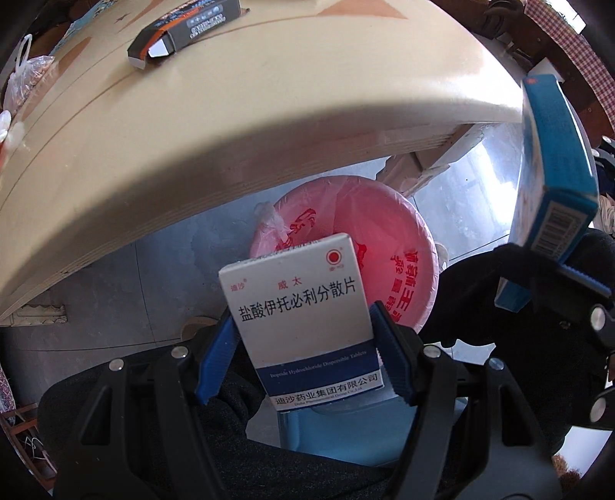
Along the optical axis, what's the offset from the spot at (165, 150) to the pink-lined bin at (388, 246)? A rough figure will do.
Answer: roughly 0.30 meters
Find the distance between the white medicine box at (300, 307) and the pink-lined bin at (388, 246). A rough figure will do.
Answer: roughly 0.34 meters
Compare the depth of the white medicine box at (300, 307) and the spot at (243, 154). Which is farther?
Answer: the spot at (243, 154)
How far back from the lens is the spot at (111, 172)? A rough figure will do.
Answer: roughly 0.10 meters
